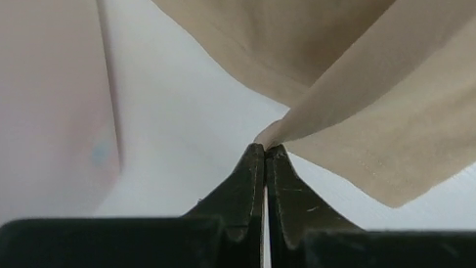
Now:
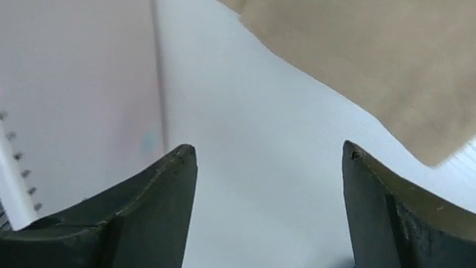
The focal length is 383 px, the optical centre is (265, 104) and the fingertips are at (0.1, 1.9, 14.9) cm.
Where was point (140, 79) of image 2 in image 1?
[87, 87]
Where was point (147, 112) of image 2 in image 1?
[96, 121]
